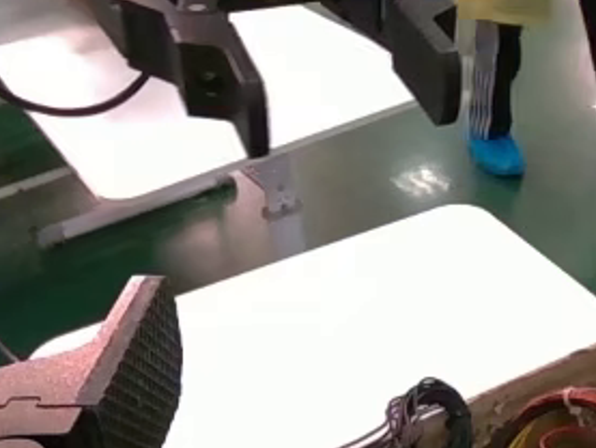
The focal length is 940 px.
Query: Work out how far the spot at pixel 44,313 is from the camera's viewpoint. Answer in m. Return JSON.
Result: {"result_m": 2.302}
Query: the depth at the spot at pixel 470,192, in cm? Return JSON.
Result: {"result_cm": 241.5}
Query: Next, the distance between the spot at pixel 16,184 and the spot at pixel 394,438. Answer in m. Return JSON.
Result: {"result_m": 2.414}
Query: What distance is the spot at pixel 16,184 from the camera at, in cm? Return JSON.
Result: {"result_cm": 274.1}
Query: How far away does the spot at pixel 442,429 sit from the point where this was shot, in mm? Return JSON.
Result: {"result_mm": 494}
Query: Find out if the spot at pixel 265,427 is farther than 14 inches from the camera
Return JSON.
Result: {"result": true}
